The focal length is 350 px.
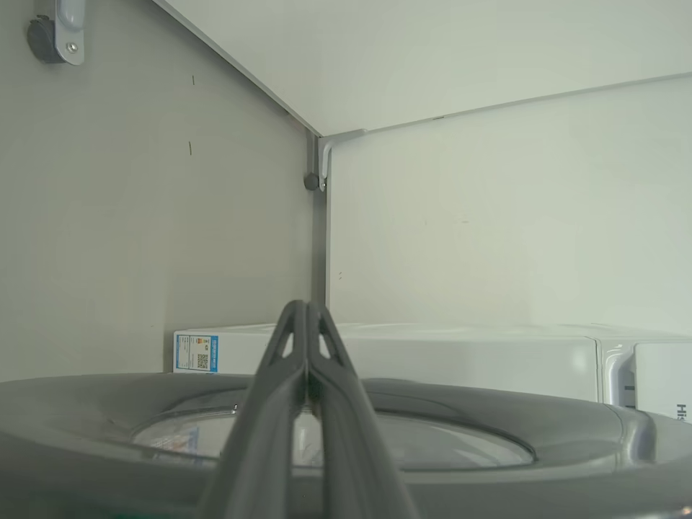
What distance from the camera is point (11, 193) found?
38.9cm

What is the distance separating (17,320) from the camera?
385 mm

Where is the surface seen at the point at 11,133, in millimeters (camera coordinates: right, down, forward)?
(-413, -158, 390)

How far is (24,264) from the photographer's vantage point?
397 mm

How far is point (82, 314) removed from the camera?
45.9 cm

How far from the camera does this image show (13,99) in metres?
0.392

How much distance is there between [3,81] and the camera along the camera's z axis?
15.06 inches

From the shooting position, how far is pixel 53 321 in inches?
16.71

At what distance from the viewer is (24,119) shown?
40.3cm

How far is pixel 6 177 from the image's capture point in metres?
0.384
